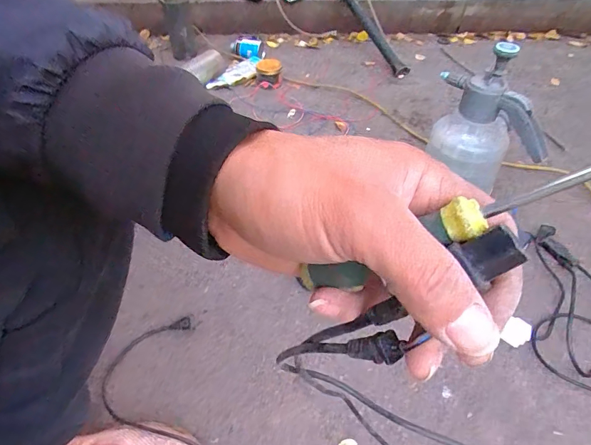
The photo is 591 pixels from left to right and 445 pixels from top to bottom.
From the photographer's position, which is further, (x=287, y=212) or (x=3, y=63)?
(x=3, y=63)

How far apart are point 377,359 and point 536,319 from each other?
620mm

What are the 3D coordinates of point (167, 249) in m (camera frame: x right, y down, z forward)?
(-0.258, 0.054, 0.785)

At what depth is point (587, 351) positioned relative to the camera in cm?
65.5

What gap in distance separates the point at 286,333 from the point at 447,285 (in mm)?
560

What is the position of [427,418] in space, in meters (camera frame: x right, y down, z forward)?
(0.188, 0.280, 0.592)

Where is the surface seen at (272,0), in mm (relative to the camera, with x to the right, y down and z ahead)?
(-86, -807, 1398)

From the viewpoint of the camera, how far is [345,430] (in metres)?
0.577

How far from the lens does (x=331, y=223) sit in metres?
0.141

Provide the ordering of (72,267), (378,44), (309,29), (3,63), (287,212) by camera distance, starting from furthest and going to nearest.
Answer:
1. (309,29)
2. (378,44)
3. (72,267)
4. (3,63)
5. (287,212)

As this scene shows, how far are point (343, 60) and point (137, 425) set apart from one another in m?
1.325

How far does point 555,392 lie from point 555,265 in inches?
9.96

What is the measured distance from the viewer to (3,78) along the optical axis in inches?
6.90

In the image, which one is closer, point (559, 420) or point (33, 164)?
point (33, 164)

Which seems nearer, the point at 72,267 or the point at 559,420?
the point at 72,267

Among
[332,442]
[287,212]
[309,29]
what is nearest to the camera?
[287,212]

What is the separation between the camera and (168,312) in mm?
698

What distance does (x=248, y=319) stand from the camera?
0.691m

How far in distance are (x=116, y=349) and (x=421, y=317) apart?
64.4 centimetres

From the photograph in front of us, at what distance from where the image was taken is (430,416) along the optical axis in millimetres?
594

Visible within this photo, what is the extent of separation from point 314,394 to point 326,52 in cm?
124.3

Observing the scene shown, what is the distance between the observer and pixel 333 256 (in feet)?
0.485

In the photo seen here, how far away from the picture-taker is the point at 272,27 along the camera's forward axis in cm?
145.4
